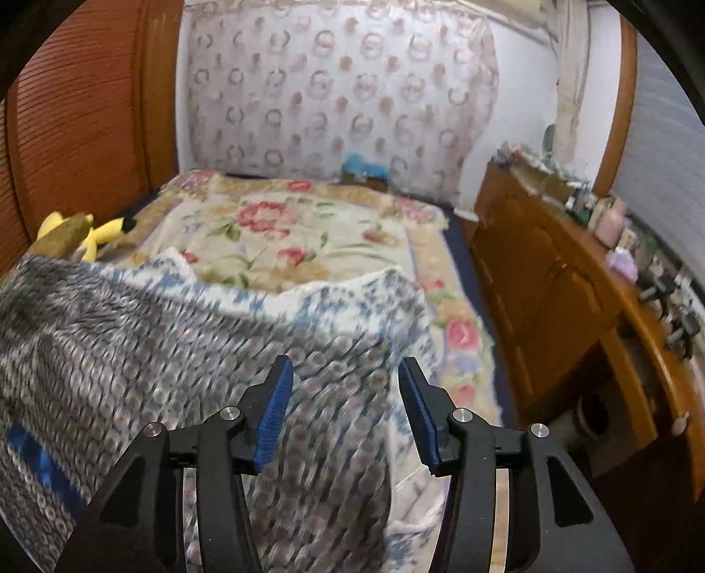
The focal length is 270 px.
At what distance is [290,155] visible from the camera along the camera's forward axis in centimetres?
180.2

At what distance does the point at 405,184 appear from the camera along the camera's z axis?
5.978 feet

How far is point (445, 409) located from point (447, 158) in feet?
6.491

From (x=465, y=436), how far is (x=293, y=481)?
14.7 centimetres

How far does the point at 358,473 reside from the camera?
16.3 cm

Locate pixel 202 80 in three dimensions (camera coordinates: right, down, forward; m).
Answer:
(-1.087, -1.611, 1.374)

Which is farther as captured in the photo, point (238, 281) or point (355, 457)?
point (238, 281)

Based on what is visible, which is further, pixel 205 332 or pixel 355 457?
pixel 205 332

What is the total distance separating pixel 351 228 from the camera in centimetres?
102.6

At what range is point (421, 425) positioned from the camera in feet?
0.263

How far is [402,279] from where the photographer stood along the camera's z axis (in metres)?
0.741

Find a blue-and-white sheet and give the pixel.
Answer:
(352, 295)

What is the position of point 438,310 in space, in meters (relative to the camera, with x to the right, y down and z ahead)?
(0.260, 0.050, 0.727)

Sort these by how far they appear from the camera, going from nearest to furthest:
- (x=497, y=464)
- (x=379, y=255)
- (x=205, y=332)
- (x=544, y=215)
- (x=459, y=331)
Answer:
(x=497, y=464) → (x=205, y=332) → (x=459, y=331) → (x=379, y=255) → (x=544, y=215)

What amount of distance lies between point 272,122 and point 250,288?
5.136 feet

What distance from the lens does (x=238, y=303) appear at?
0.297m

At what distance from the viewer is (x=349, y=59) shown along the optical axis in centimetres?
130.7

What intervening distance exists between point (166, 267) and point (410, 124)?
5.883ft
